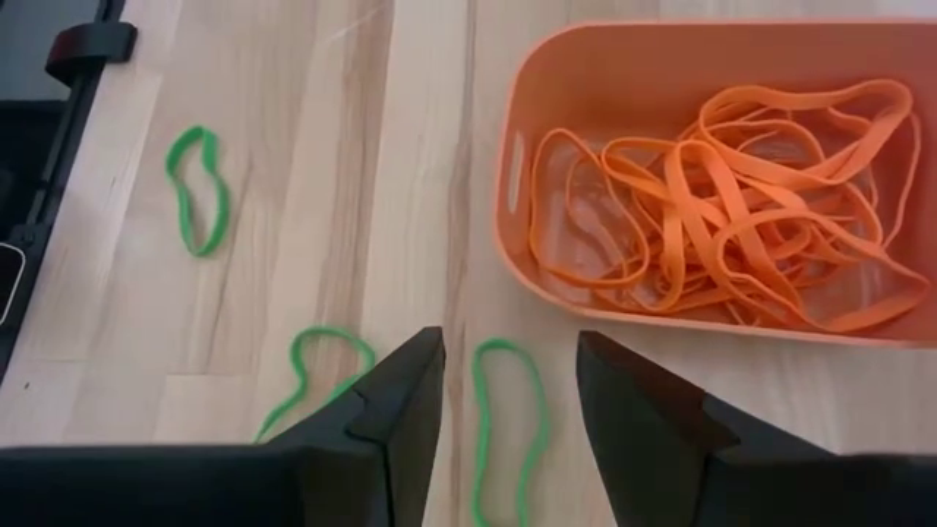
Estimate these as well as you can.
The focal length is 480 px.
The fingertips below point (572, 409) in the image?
no

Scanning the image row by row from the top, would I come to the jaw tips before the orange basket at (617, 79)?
no

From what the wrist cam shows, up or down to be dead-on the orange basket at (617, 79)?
up

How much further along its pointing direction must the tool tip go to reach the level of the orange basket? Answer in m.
0.102 m

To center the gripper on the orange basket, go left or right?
right

